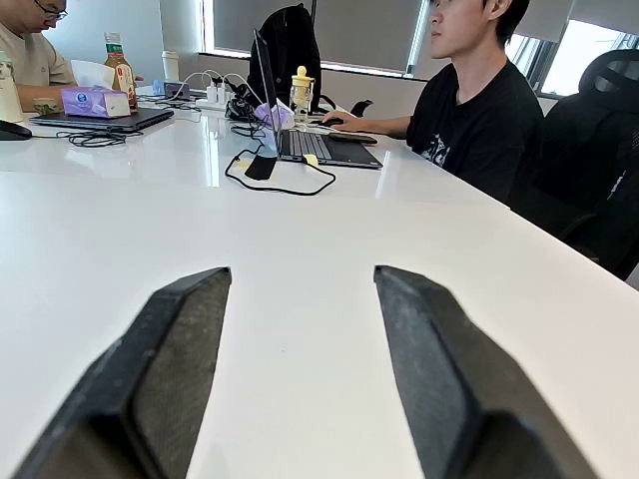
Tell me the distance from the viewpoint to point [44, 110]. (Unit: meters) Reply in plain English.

0.736 m from the camera.

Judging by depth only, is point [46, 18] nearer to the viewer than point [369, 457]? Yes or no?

no

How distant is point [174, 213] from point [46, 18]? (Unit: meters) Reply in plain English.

Approximately 1.031 m.

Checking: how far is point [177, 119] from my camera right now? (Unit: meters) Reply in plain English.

I'd say 0.880 m.

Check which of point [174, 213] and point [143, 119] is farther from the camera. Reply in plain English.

Point [143, 119] is more distant.

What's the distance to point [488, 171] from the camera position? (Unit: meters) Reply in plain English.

0.735 m or so.

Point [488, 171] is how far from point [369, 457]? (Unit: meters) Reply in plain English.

Close to 0.763 m.

